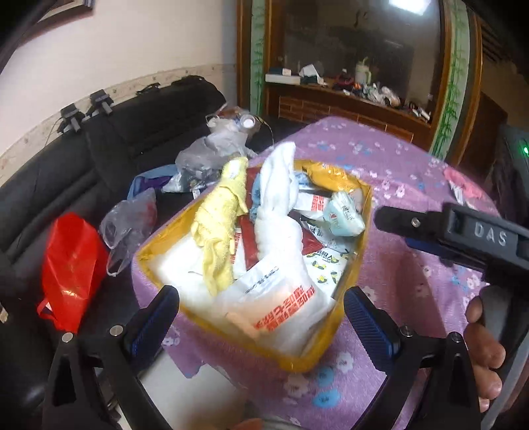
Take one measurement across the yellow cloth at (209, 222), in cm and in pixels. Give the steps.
Actual size ~ 4.5 cm
Edge pixels: (193, 219), (235, 227)
Size in the image = sqrt((235 - 193)**2 + (227 - 219)**2) = 43 px
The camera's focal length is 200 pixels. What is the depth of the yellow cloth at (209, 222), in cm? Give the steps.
Distance from the camera = focal length * actual size / size in the image = 200 * 4.5 / 43 = 20.9 cm
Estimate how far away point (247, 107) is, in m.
1.565
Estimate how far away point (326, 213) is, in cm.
22.4
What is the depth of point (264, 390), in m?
0.143
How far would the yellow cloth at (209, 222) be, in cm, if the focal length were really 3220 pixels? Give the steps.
Distance from the camera = focal length * actual size / size in the image = 3220 * 4.5 / 43 = 337.0 cm
